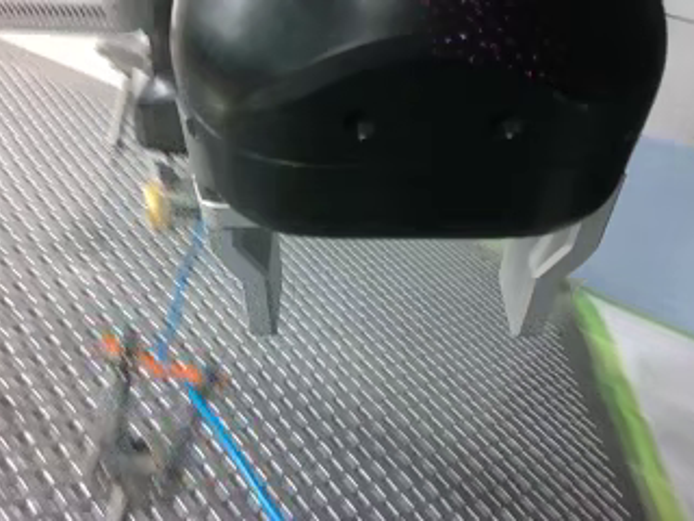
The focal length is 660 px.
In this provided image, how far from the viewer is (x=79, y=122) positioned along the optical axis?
70.8cm

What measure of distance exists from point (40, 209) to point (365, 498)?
355 millimetres

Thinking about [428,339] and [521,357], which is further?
[521,357]

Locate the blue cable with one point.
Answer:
[183,281]

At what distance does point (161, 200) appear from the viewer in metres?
0.39

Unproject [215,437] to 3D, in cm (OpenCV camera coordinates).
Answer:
(-8.4, 11.3, 41.9)

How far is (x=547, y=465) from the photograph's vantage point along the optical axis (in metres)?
0.53

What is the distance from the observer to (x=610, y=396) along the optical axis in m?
0.67

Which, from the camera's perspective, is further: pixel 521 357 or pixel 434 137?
pixel 521 357

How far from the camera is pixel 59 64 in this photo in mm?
817

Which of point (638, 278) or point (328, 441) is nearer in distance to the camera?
point (328, 441)

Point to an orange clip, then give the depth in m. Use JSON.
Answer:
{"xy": [152, 363], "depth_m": 0.453}

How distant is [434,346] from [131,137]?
399 mm

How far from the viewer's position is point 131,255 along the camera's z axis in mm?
550

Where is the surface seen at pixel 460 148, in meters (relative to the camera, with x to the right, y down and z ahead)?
(0.015, -0.014, 0.086)

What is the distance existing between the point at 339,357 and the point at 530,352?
24.1cm

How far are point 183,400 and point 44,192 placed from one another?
0.26 meters

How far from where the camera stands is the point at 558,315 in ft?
2.60

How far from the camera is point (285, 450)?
1.424 ft
